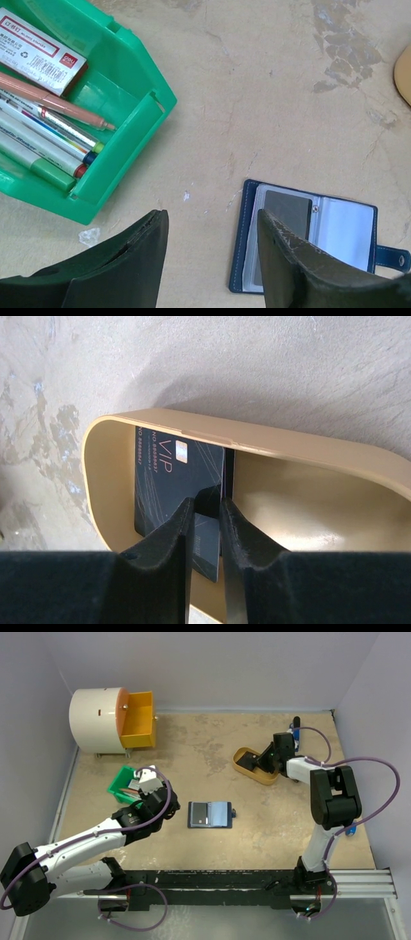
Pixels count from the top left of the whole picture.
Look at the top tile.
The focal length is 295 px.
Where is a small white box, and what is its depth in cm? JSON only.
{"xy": [29, 49], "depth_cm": 22.2}
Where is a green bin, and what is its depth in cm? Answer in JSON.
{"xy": [138, 123], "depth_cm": 21.9}
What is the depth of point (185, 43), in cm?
28.4
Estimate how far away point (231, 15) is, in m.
0.304
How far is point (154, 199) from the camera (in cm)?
25.5
